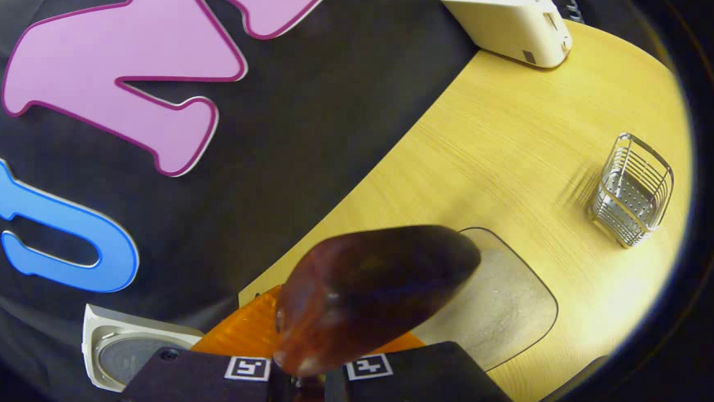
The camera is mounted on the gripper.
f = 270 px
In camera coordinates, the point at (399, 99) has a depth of 0.424 metres.
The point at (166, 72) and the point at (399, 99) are 0.365 metres apart.
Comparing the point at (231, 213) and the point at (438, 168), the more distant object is the point at (438, 168).
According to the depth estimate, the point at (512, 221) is 0.326 metres from the camera.
